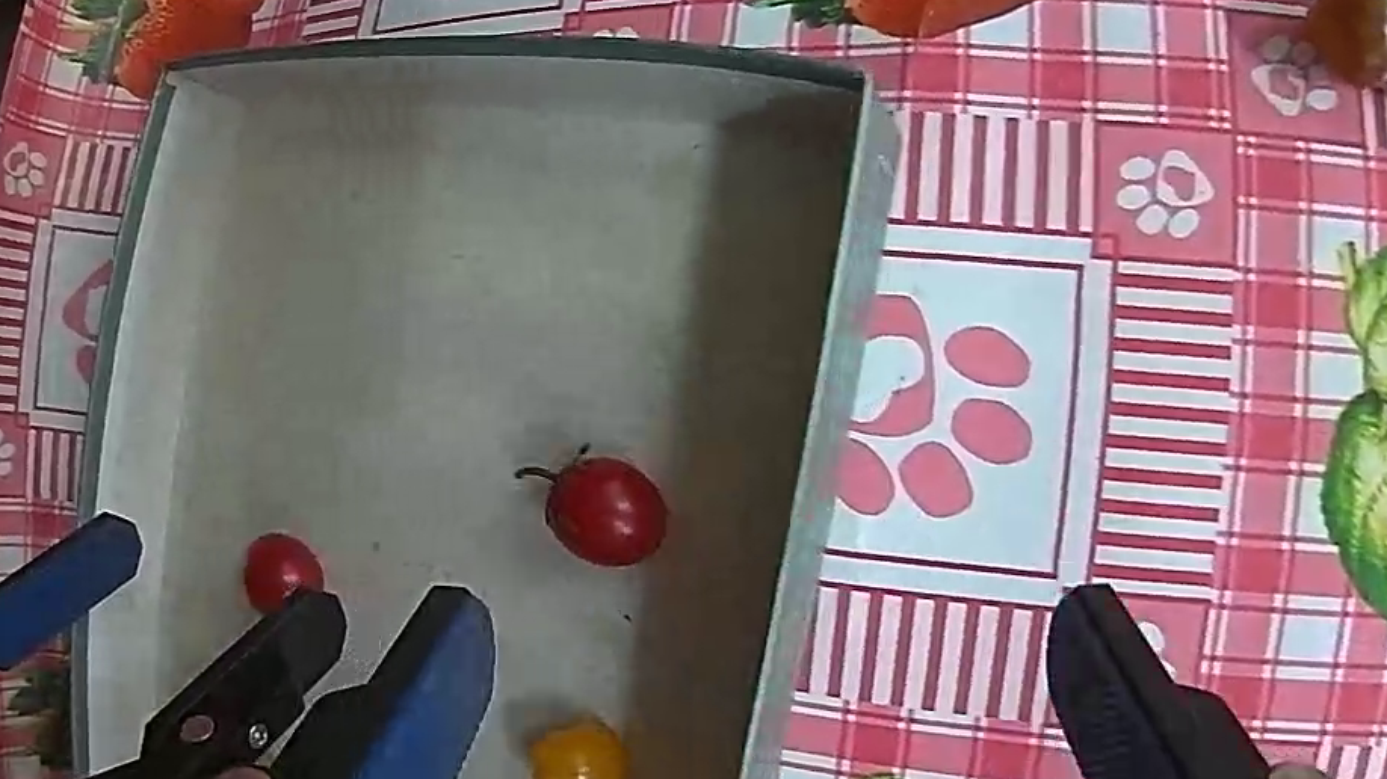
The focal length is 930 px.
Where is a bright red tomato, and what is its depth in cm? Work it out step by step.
Position in the image: (602, 506)
Endpoints: (574, 458), (635, 562)
Apparent span = sqrt((635 - 574)**2 + (562 - 458)**2) = 121 px
Physical span ~ 2.4 cm
Depth = focal length * physical span / apparent span = 930 * 2.4 / 121 = 18.4 cm
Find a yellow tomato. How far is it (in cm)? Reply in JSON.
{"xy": [576, 766], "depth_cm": 18.0}
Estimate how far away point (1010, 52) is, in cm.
18.6
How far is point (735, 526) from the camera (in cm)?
19.1
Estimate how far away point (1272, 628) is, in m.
0.160
